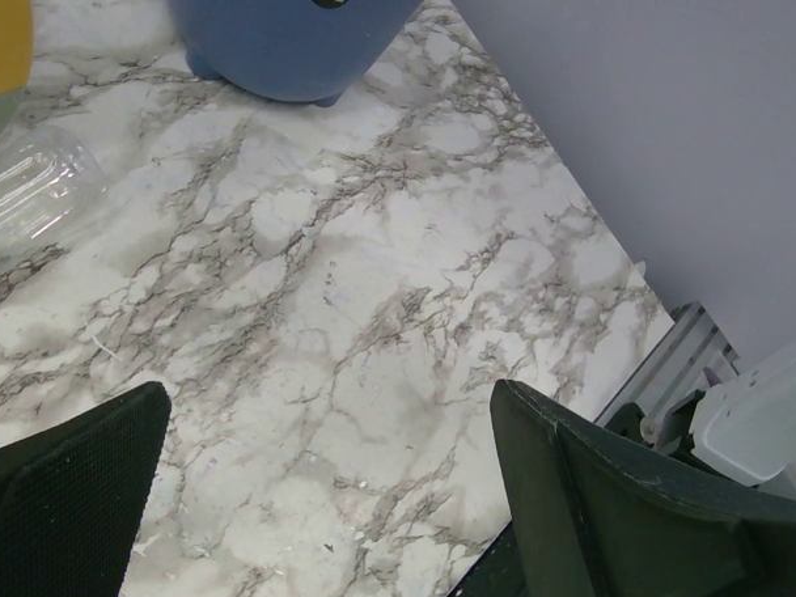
Would going 20 centimeters forward leave the gripper's fingertips short of the tall round blue plastic bin at pixel column 291, row 49? Return a boolean. True
Does the gripper move toward the tall round blue plastic bin at pixel column 291, row 49 when it travels right? Return a boolean. False
